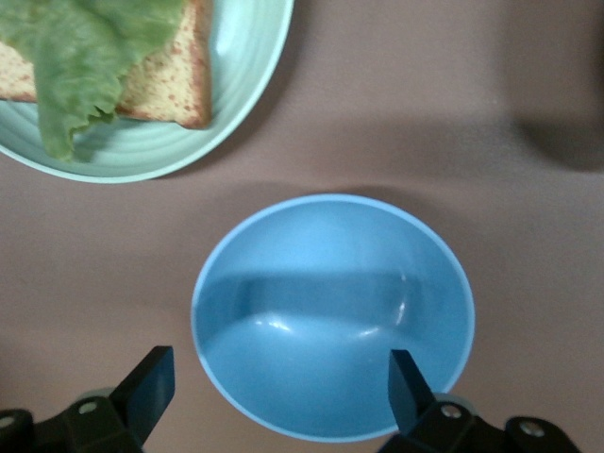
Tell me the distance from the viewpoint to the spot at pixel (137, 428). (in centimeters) ~11.8 centimeters.
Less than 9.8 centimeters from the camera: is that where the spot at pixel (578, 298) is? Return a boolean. False
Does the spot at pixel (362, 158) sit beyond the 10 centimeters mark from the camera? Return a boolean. True
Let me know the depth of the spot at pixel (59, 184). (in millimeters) ~221 millimeters.
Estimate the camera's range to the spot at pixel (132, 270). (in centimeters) ~23.5 centimeters.
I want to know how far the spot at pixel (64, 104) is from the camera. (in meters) ~0.169 meters.
